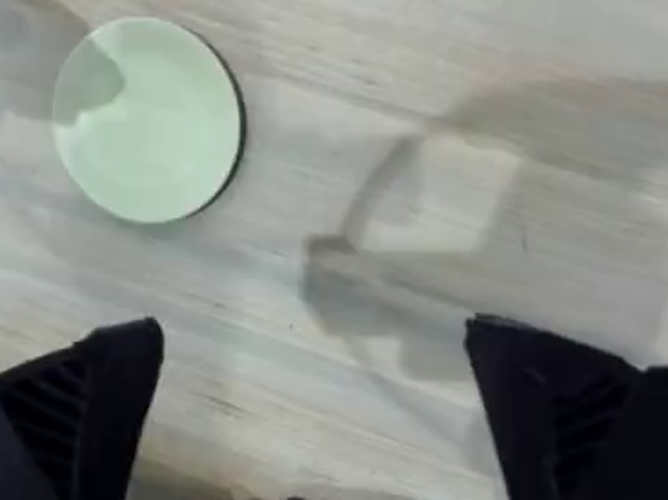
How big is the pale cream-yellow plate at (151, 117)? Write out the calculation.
Actual span ≈ 11.6 cm
Edges: (148, 17), (148, 222)
Span in the image = 222 - 17 = 205 px
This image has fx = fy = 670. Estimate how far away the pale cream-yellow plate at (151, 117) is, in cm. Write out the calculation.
Depth = focal length * actual span / span in the image = 670 * 11.6 / 205 = 37.9 cm
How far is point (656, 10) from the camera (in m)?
0.326
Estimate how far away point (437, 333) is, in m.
0.385
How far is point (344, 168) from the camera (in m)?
0.374
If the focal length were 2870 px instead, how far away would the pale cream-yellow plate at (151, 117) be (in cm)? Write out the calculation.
Depth = focal length * actual span / span in the image = 2870 * 11.6 / 205 = 162.4 cm
